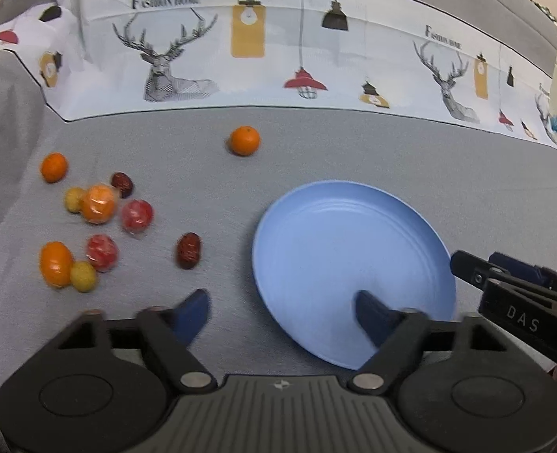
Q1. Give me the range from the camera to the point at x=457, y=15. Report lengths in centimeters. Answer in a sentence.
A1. Relative to the camera, the point at x=457, y=15 sits at a depth of 48.7 centimeters.

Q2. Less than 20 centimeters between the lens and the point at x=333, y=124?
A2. No.

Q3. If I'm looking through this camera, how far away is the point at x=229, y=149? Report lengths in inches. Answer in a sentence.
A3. From the viewpoint of this photo, the point at x=229, y=149 is 14.2 inches away.

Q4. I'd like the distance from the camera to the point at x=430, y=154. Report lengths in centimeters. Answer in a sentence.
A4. Along the camera's viewing axis, the point at x=430, y=154 is 42.8 centimeters out.

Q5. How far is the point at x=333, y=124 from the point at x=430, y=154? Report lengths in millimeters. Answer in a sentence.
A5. Measured in 3D, the distance from the point at x=333, y=124 to the point at x=430, y=154 is 169 millimeters.

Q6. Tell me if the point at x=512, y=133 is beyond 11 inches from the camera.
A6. Yes.

